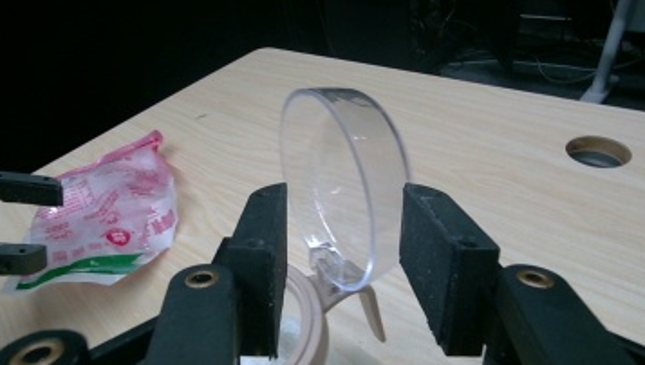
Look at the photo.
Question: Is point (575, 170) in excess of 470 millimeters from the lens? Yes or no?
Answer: no

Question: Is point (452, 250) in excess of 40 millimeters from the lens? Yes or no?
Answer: yes

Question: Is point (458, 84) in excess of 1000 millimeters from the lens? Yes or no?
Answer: no

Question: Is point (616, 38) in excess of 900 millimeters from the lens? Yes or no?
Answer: yes

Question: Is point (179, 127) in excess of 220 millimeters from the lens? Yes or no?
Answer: yes

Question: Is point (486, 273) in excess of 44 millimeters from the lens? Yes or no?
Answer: yes

